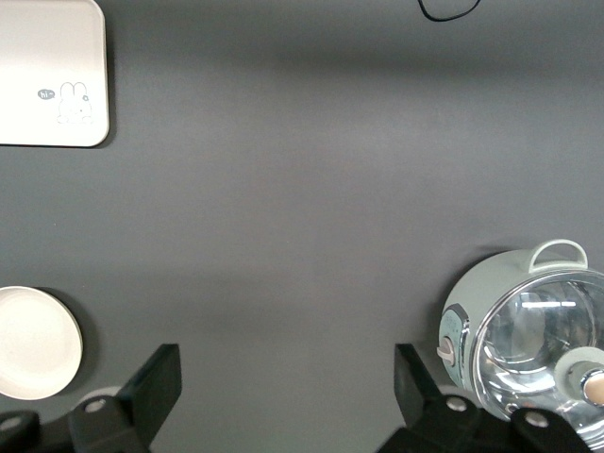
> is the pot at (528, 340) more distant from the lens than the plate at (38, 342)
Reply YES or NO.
NO
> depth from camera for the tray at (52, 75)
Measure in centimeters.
56.4 centimeters
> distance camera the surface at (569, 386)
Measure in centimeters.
42.0 centimeters
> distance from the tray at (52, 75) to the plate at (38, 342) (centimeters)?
44.4 centimeters
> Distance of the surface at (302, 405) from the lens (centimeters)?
62.3 centimeters
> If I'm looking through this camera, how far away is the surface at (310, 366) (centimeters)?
61.3 centimeters
